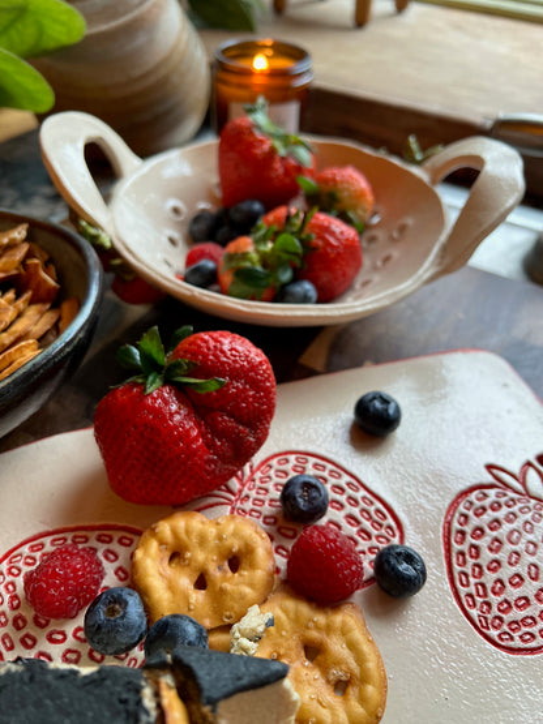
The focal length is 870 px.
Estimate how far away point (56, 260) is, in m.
0.256
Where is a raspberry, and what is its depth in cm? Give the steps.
Location: (64, 582)
Edge pixels: (33, 607), (97, 556)
Apparent size = √((97 − 33)² + (607 − 556)²) = 82 px
Real size ≈ 2.0 cm
Depth = focal length × real size ÷ apparent size = 870 × 2.0 ÷ 82 = 21.2 cm
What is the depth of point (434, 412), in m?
0.259
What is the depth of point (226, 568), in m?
0.214
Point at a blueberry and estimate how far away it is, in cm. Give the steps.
Location: (115, 621)
Edge pixels: (101, 652), (131, 588)
Apparent size = √((131 − 101)² + (652 − 588)²) = 71 px
Real size ≈ 1.6 cm
Depth = focal length × real size ÷ apparent size = 870 × 1.6 ÷ 71 = 19.6 cm
